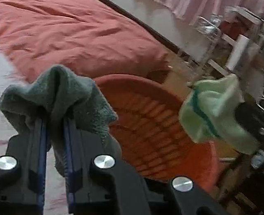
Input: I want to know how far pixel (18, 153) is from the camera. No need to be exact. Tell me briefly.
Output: It's about 3 inches away.
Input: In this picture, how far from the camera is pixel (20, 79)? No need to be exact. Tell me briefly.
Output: Looks like 14 inches.
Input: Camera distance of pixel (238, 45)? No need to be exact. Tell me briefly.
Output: About 71 inches.
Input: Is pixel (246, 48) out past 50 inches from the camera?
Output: Yes
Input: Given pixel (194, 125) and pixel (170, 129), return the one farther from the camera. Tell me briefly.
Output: That's pixel (170, 129).
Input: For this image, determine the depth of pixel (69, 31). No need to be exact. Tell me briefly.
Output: It's about 40 inches away.
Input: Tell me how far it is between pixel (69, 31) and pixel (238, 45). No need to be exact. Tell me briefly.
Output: That's roughly 53 inches.
